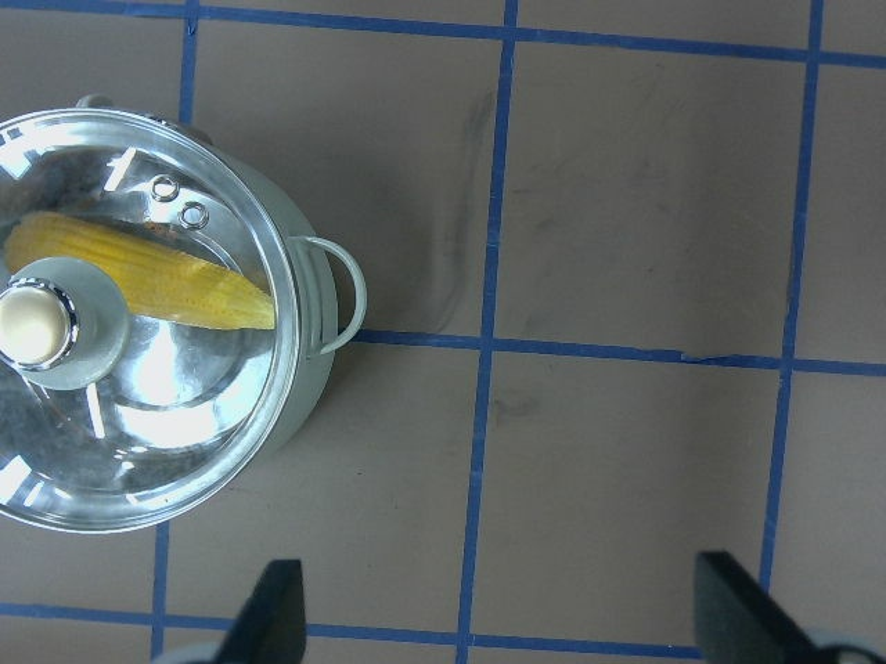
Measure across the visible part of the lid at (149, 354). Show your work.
Physical size ≈ 23.2 cm
Opposite edges: (149, 118), (149, 523)
Size in the image = 523 - 118 = 405 px
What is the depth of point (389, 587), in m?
0.512
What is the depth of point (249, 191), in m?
0.358
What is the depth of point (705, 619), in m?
0.139
